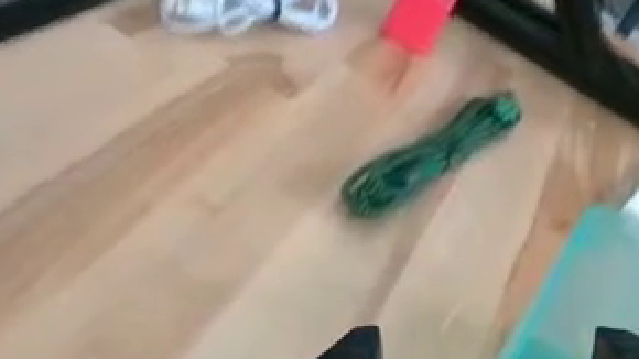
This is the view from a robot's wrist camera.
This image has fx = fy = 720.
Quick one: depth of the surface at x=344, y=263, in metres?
0.289 m
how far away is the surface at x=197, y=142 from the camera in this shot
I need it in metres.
0.316 m
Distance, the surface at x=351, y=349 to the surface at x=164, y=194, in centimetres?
20.0 cm
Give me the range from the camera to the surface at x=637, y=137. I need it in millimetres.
494 mm
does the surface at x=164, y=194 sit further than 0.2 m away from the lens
yes
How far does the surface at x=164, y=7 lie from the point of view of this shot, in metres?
0.373 m
